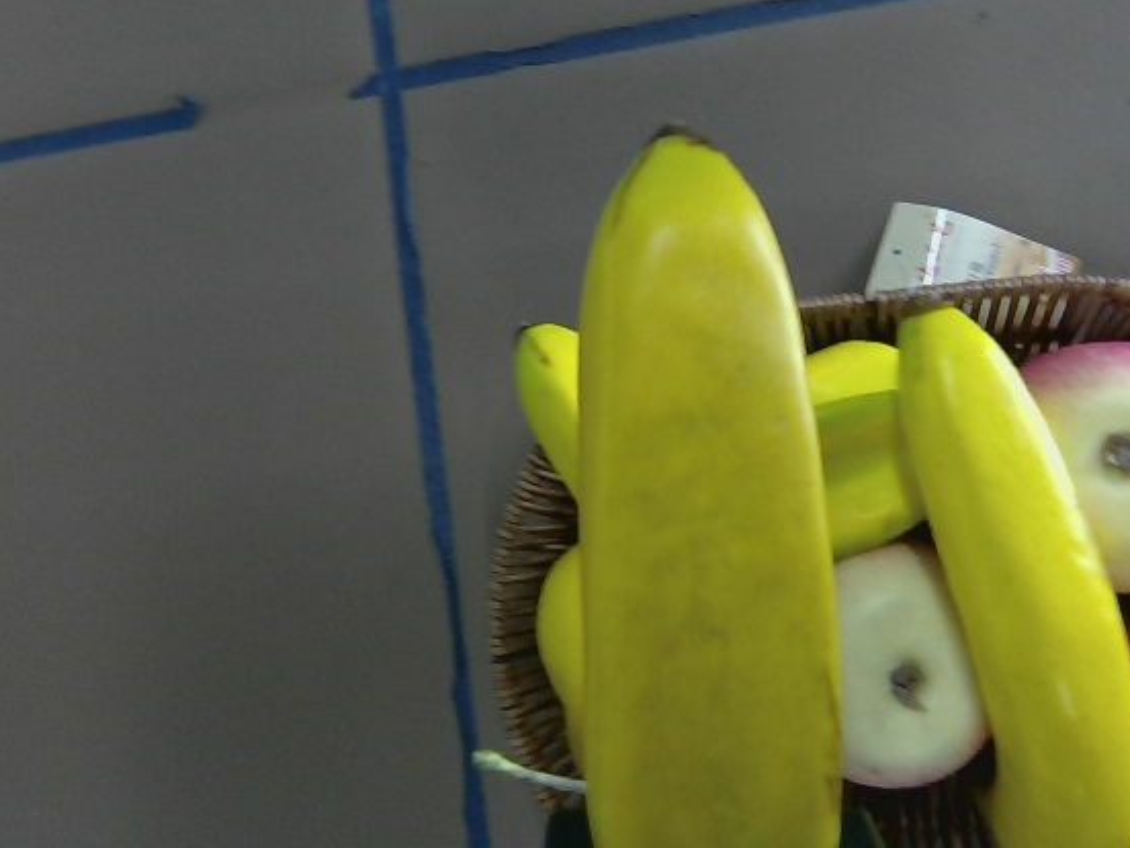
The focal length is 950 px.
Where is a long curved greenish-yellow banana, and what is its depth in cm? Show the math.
Location: (709, 572)
Opposite edges: (579, 492), (821, 488)
Span in the image = √((821 − 579)² + (492 − 488)²) = 242 px
Real span ≈ 3.2 cm
Depth = focal length × real span / span in the image = 950 × 3.2 / 242 = 12.6 cm
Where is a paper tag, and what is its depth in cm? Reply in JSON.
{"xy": [932, 244], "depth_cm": 36.5}
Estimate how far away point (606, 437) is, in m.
0.126
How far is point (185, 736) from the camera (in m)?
0.407
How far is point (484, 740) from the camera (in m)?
0.388
